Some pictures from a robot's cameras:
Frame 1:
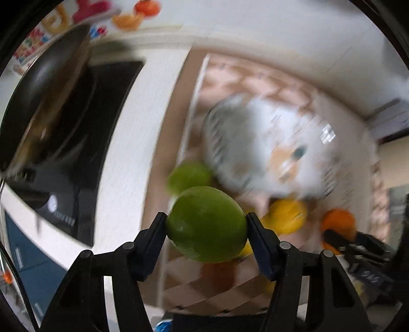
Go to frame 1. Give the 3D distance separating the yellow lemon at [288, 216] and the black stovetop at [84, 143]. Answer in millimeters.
369
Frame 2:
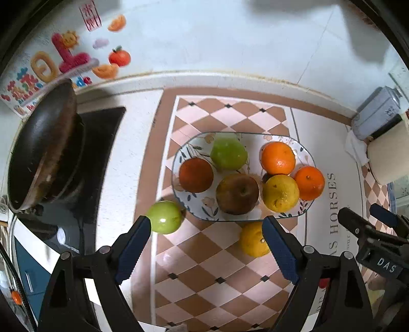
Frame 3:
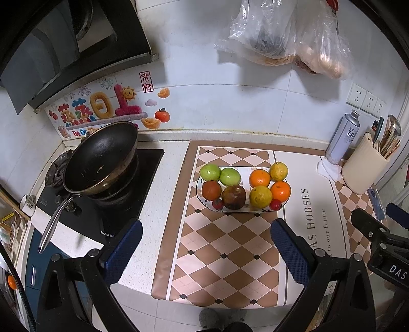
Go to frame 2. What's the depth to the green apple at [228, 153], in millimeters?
236
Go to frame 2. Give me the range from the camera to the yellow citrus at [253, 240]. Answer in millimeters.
200
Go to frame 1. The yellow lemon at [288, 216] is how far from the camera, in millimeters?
191
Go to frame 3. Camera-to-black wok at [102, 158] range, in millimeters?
502
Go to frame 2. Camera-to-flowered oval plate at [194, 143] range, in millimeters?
278
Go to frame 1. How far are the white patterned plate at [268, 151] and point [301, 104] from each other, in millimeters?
164
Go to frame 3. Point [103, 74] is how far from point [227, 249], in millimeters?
611
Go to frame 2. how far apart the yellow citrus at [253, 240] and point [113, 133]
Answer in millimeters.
359
